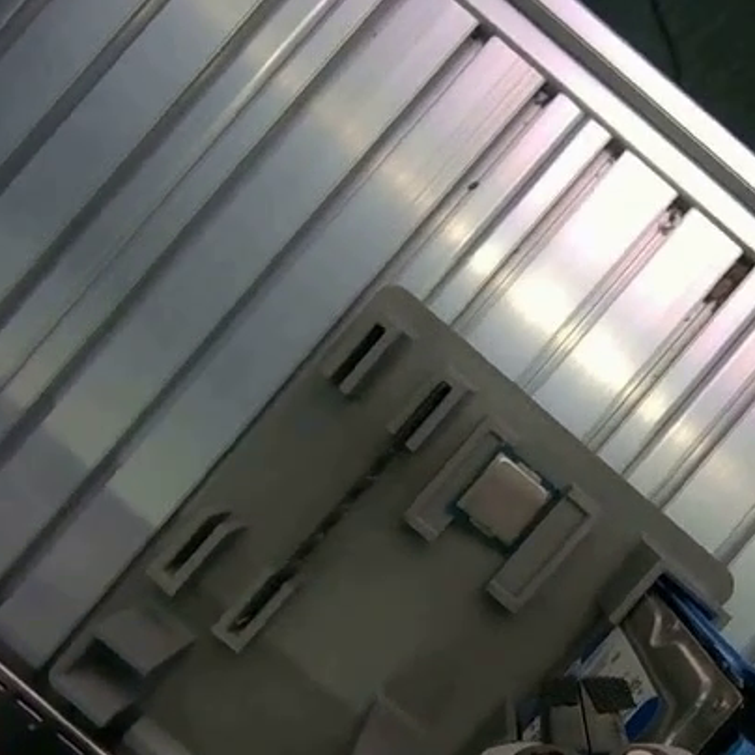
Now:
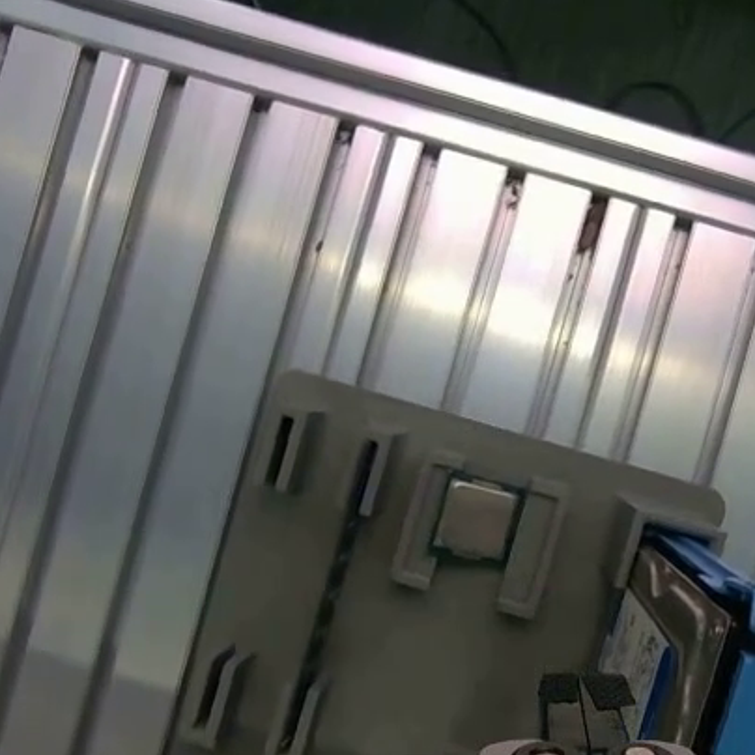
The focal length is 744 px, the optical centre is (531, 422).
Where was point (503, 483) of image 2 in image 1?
[544, 477]
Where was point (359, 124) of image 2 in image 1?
[561, 92]
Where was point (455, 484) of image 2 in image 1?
[500, 458]
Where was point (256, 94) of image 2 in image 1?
[481, 22]
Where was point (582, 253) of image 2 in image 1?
[707, 302]
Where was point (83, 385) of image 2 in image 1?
[201, 212]
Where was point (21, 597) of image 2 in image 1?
[56, 378]
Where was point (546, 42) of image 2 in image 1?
[720, 93]
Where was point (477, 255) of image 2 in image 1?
[613, 260]
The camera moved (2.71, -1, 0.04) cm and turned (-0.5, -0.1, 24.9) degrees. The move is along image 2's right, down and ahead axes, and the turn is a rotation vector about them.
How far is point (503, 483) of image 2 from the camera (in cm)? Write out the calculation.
Same point in image 1: (544, 477)
Lens distortion: small
Corrected for the turn = (544, 477) rotated by (0.5, 0.1, -24.9) degrees = (566, 460)
Parallax in x = 566 - 503 = 63 px
Pixels from centre = 566 - 531 = 35 px
Depth = (focal length × move right - pixels from centre × move ahead) / parallax = (744 × 2.71 - 35 × 0.04) / 63 = (2016.24 - 1.4) / 63 = 2014.84 / 63 = 32.0 cm
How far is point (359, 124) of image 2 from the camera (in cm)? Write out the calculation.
Same point in image 1: (561, 92)
Lens distortion: small
Corrected for the turn = (561, 92) rotated by (0.5, 0.1, -24.9) degrees = (419, 102)
Parallax in x = 419 - 359 = 60 px
Pixels from centre = 419 - 531 = -112 px
Depth = (focal length × move right - pixels from centre × move ahead) / parallax = (744 × 2.71 - (-112) × 0.04) / 60 = (2016.24 - (-4.48)) / 60 = 2020.72 / 60 = 33.7 cm
